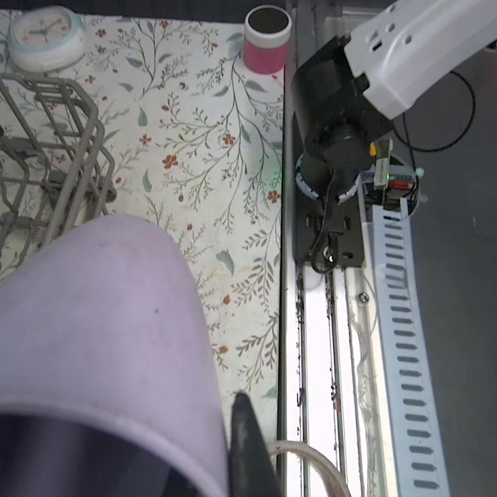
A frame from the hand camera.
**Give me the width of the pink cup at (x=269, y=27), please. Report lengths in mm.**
58 mm

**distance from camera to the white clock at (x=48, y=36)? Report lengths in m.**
0.518 m

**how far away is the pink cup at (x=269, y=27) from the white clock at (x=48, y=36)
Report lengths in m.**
0.306 m

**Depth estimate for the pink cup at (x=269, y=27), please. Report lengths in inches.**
19.5 in

